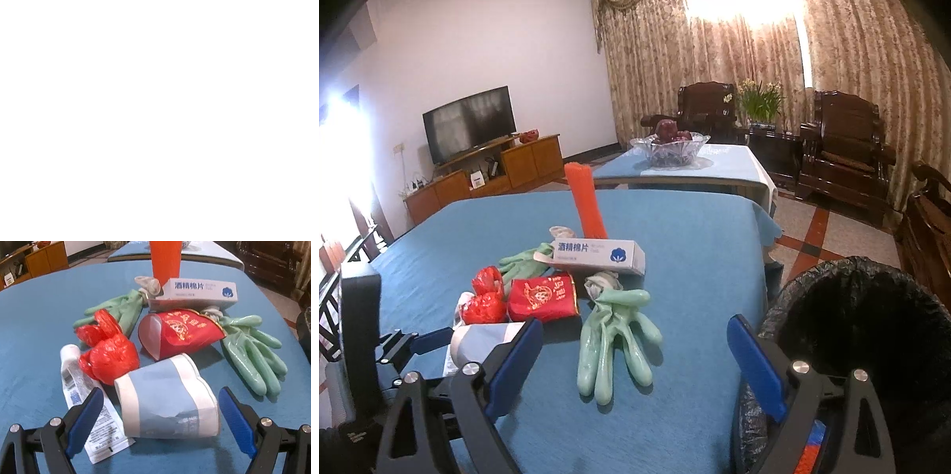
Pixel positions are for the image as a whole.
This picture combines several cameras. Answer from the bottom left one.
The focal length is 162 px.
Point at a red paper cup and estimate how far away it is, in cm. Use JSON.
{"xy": [181, 335], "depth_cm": 16.0}
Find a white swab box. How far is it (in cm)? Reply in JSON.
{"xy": [200, 290], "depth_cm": 20.4}
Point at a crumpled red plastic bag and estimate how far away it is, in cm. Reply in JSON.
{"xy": [107, 348], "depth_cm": 14.6}
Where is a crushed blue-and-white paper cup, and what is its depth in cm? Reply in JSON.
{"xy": [167, 398], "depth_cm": 11.3}
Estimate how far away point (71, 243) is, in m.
2.386
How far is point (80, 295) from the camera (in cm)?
31.7
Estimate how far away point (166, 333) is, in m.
0.157
